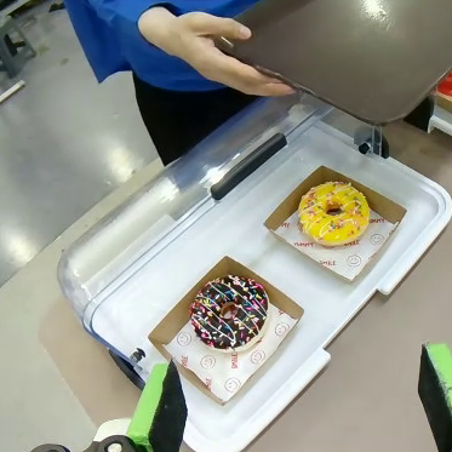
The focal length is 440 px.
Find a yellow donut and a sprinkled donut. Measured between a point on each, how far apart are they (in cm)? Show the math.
Yellow donut: at (335, 213), depth ≈ 57.5 cm
Sprinkled donut: at (229, 310), depth ≈ 49.6 cm
Difference across the image ≈ 17.3 cm
Depth difference = 57.5 - 49.6 = 7.9 cm
Total distance = √(difference across the image² + depth difference²) = √(17.3² + 7.9²) = 19.0 cm
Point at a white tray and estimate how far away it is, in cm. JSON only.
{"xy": [124, 313], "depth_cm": 54.9}
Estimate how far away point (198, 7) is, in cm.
64.6
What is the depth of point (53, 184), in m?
2.013
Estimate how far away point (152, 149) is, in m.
2.066
